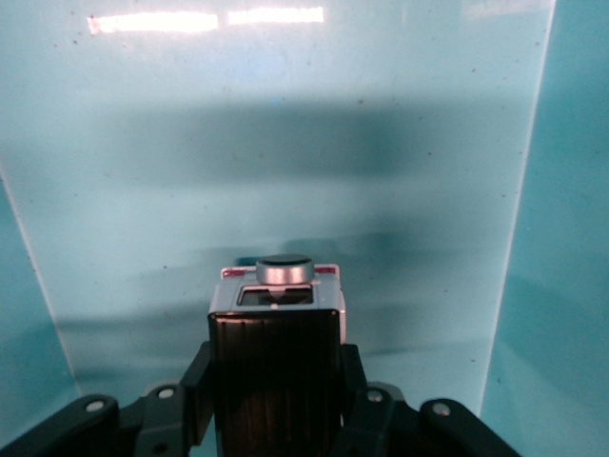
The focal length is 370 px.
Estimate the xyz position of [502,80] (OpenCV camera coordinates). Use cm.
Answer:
(7.8, -6.0, 14.6)

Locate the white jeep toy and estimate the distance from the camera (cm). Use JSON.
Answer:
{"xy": [276, 328], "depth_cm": 12.0}

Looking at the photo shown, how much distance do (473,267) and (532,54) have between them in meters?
0.093

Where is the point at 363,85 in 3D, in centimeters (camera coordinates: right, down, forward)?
(2.2, -5.6, 14.3)

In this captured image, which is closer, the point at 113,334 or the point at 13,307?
the point at 13,307

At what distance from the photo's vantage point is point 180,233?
161mm

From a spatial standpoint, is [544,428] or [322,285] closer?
[322,285]

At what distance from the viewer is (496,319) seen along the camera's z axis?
19.0cm

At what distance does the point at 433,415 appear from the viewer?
104 mm

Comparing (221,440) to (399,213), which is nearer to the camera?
(221,440)

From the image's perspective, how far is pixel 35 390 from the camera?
6.37 inches

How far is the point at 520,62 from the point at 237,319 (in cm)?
14.5

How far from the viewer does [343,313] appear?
0.417 ft

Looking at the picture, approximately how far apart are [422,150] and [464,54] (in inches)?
1.53

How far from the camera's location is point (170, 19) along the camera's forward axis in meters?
0.130

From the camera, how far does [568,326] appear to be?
14.4cm

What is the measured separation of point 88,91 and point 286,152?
0.078 meters

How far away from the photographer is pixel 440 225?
167mm
